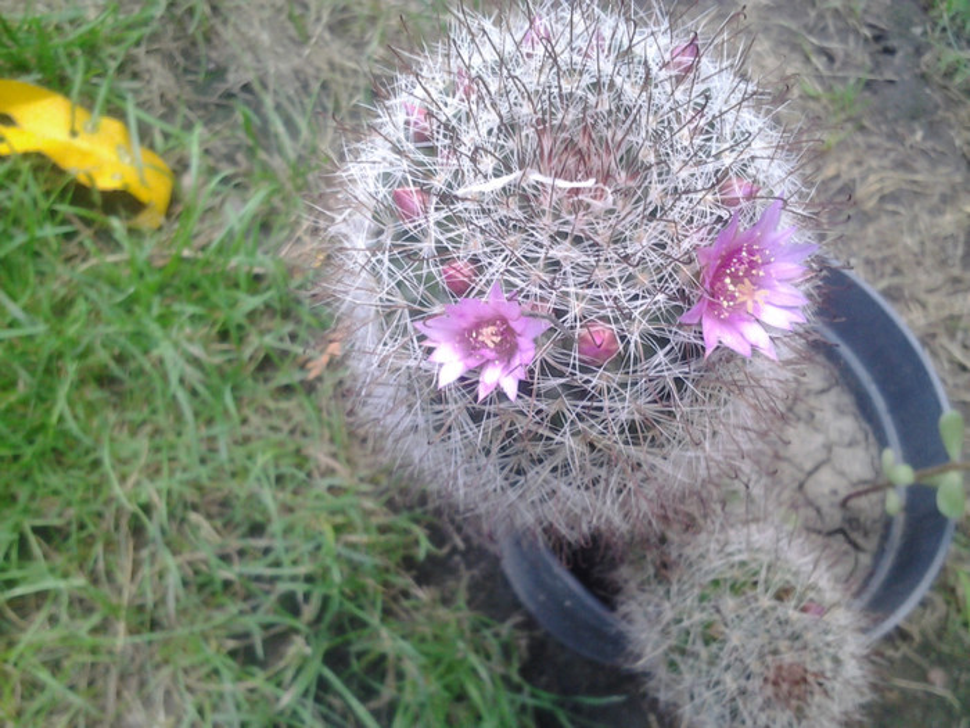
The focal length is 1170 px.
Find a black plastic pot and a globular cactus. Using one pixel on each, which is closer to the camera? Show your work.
Black plastic pot: at (891, 422), depth: about 29.8 cm
Globular cactus: at (747, 631), depth: about 24.1 cm
Comparison: 24.1 < 29.8
Closer: globular cactus
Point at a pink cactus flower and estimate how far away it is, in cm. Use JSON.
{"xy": [750, 286], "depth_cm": 20.0}
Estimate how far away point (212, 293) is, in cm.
31.5
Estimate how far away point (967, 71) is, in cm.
34.8
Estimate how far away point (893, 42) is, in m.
0.354
